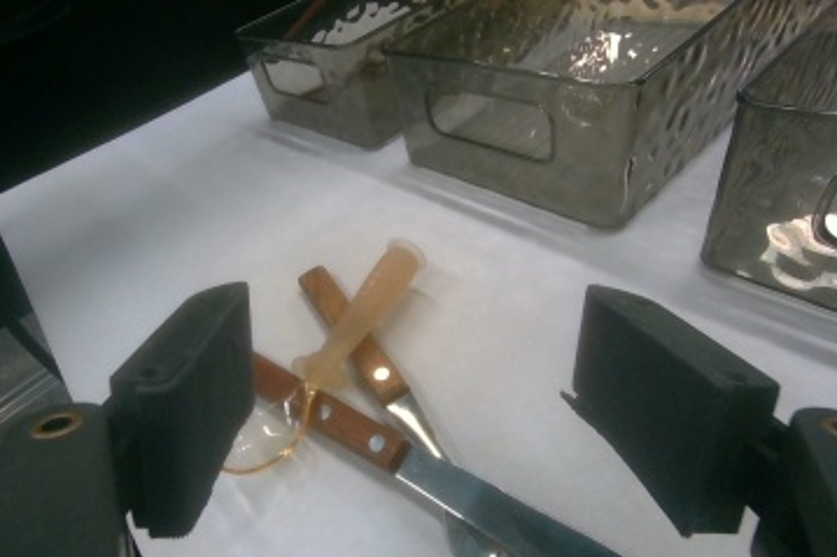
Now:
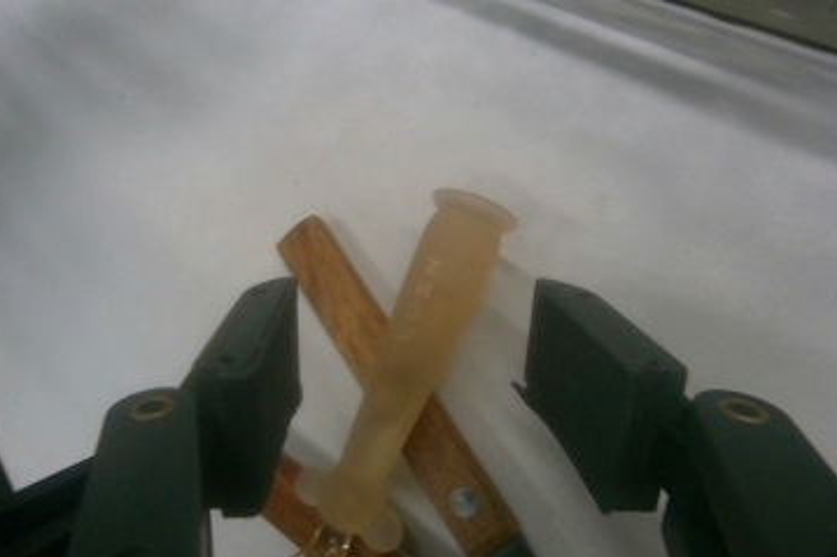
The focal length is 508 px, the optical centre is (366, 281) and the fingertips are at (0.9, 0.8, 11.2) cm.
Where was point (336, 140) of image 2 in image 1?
[340, 241]
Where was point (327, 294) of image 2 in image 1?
[323, 296]
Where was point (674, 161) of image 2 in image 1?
[507, 256]
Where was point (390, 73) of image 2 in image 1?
[375, 216]
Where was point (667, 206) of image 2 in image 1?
[502, 272]
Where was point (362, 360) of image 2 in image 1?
[337, 319]
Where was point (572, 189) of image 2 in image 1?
[459, 264]
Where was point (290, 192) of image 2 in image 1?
[308, 261]
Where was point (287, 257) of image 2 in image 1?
[304, 283]
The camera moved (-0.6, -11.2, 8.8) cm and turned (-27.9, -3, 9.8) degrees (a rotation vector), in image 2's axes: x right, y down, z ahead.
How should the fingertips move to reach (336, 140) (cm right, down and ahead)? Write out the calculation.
Same point in image 1: (340, 241)
Lens distortion: small
Corrected for the turn = (340, 241) rotated by (27.9, 3, -9.8) degrees = (333, -36)
Shift in y = -36 - 140 = -176 px
Pixels from centre = -36 - 281 = -317 px
Depth = (focal length × move down - pixels from centre × move ahead) / shift = (508 × (-11.2) - (-317) × 8.8) / (-176) = (-5689.6 - (-2789.6)) / (-176) = -2900 / (-176) = 16.5 cm
Right of the camera = (x - centre x) × depth / focal length = (336 - 366) × 16.5 / 508 = -1.0 cm
Down from the camera = (y - centre y) × depth / focal length = (140 - 281) × 16.5 / 508 = -4.6 cm
Offset = (right, down, depth) - fingertips = (-1.0, -4.6, 16.5) - (0.9, 0.8, 11.2) = (-1.9, -5.4, 5.3) cm
Would closing now pinch that exact spot? no
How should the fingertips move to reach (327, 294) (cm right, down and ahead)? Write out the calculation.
Same point in image 1: (323, 296)
Lens distortion: small
Corrected for the turn = (323, 296) rotated by (27.9, 3, -9.8) degrees = (327, 39)
Shift in y = 39 - 294 = -255 px
Pixels from centre = 39 - 281 = -242 px
Depth = (focal length × move down - pixels from centre × move ahead) / shift = (508 × (-11.2) - (-242) × 8.8) / (-255) = (-5689.6 - (-2129.6)) / (-255) = -3560 / (-255) = 14.0 cm
Right of the camera = (x - centre x) × depth / focal length = (327 - 366) × 14.0 / 508 = -1.1 cm
Down from the camera = (y - centre y) × depth / focal length = (294 - 281) × 14.0 / 508 = 0.4 cm
Offset = (right, down, depth) - fingertips = (-1.1, 0.4, 14.0) - (0.9, 0.8, 11.2) = (-2.0, -0.4, 2.8) cm
Would closing now pinch that exact spot? no
